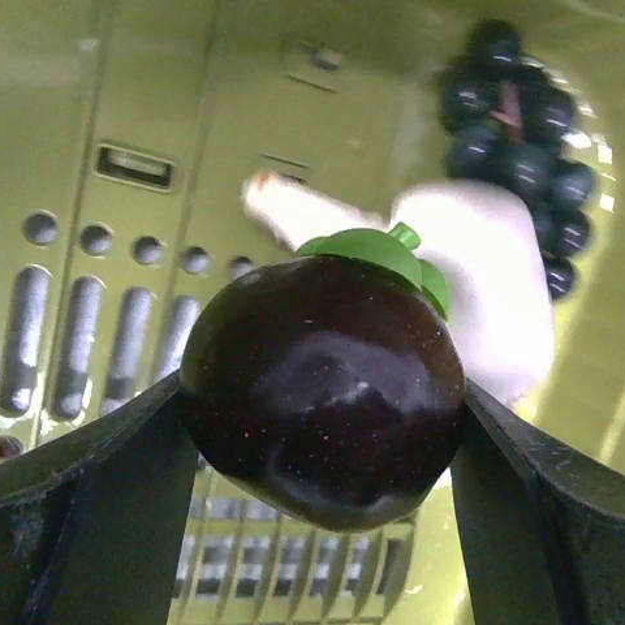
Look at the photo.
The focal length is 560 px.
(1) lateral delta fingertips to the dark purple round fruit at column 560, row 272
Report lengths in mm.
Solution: 89 millimetres to the right.
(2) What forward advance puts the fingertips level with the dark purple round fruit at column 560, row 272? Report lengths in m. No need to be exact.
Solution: ~0.07 metres.
